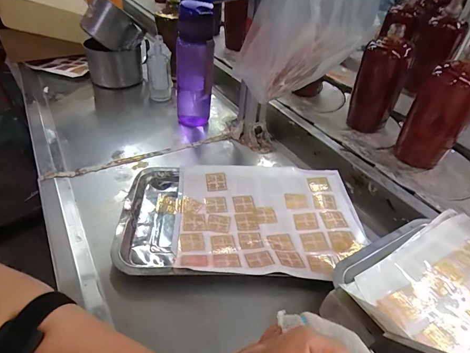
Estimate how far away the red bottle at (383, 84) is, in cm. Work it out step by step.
Endpoints: (398, 23), (361, 132)
Real size ≈ 21.5 cm
Apparent size = sqrt((398 - 361)^2 + (132 - 23)^2) = 115 px
Focal length ≈ 310 px
Depth = focal length * real size / apparent size = 310 * 21.5 / 115 = 58.0 cm
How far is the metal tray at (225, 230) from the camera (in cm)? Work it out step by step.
Endpoints: (115, 230), (366, 237)
Real size ≈ 36.9 cm
Apparent size = sqrt((366 - 115)^2 + (237 - 230)^2) = 251 px
Depth = focal length * real size / apparent size = 310 * 36.9 / 251 = 45.6 cm
